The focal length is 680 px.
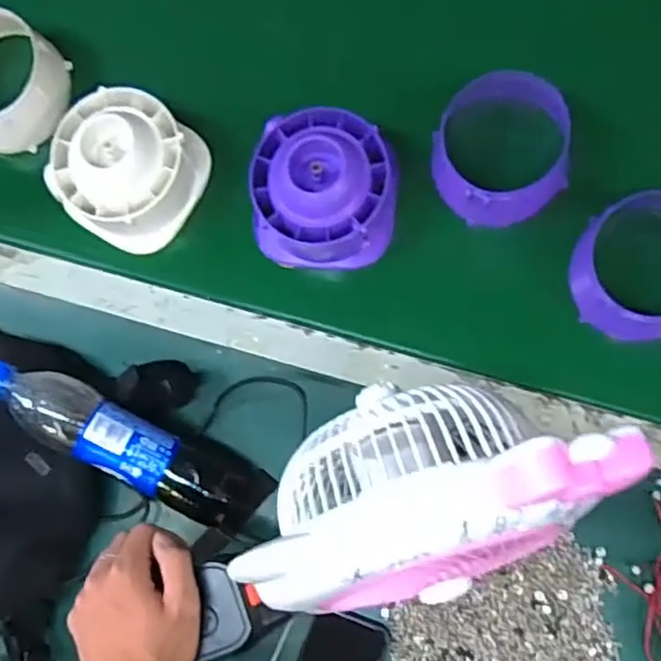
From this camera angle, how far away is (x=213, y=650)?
46.5cm

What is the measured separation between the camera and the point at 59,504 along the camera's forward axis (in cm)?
61.8

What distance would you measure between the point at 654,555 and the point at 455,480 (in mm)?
309

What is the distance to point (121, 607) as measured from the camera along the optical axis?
0.444 metres

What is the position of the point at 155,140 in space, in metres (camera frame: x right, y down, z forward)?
(-0.162, -0.165, 0.694)

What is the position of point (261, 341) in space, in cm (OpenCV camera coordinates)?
(-6.7, 1.9, 68.4)

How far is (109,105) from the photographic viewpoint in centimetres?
71.1

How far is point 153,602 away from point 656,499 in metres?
0.444

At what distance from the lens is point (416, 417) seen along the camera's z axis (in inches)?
17.14

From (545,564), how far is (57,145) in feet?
1.991

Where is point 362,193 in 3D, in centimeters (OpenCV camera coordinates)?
(3.1, -11.4, 66.0)

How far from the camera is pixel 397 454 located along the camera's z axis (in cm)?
42.1

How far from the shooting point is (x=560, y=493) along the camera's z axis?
1.194ft

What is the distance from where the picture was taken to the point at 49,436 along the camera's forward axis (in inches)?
23.57

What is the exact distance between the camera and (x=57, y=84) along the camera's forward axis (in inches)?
29.93
